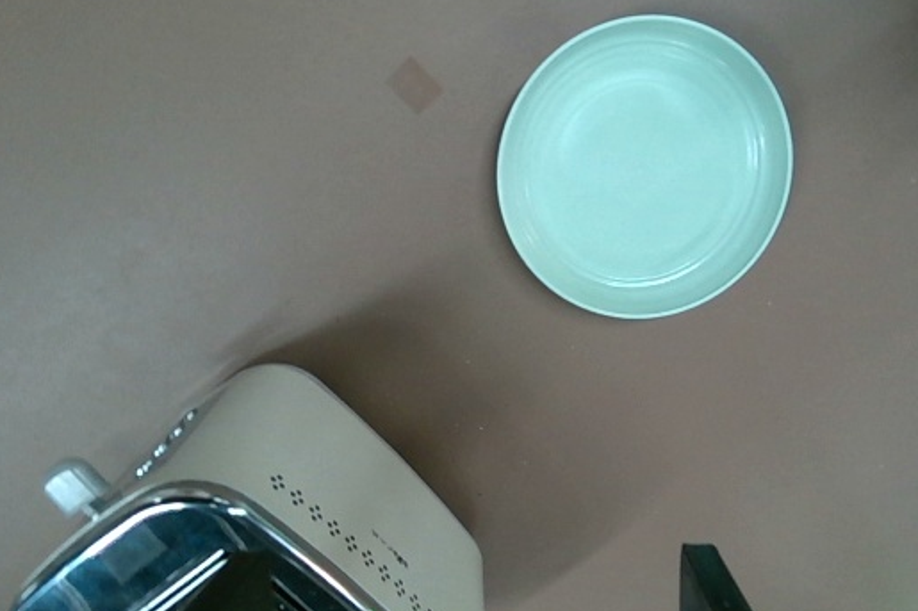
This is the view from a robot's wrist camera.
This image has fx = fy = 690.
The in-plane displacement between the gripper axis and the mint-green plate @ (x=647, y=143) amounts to 0.094 metres right and 0.143 metres up.
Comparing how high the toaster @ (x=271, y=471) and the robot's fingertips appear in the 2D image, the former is higher.
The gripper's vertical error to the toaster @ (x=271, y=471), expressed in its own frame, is 0.045 metres down.
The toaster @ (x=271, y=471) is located 0.236 metres from the end effector's fingertips.
